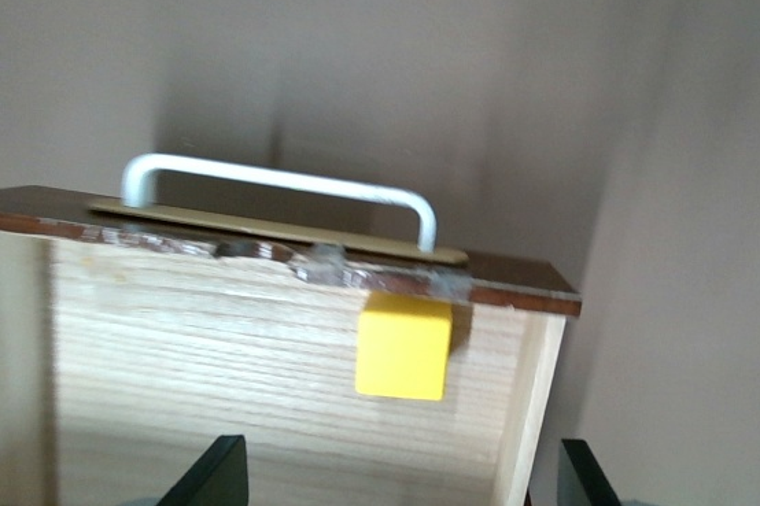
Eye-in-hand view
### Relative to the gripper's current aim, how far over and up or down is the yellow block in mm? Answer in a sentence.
To point right at the yellow block, I need to shift 9 millimetres to the left and 5 millimetres up.

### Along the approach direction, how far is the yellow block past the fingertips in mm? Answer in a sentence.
To be level with the yellow block, the gripper must still advance 120 millimetres.

